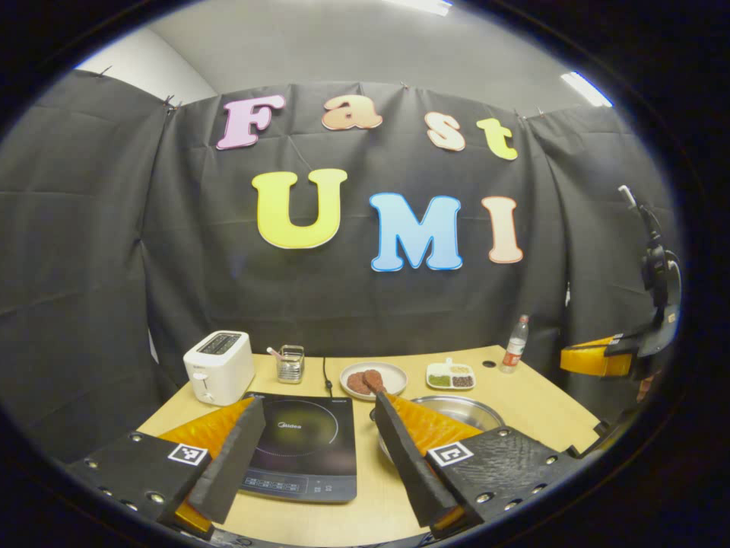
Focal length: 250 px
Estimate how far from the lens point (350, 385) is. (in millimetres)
The depth is 686 millimetres.
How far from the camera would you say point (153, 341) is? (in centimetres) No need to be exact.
The camera is 79 centimetres from point (153, 341).
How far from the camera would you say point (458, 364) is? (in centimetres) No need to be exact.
The depth is 81 centimetres.
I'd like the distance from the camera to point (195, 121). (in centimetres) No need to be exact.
About 71 centimetres from the camera.
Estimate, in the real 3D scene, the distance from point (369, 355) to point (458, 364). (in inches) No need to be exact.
Roughly 14 inches.
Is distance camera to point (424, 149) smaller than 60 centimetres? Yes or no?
no
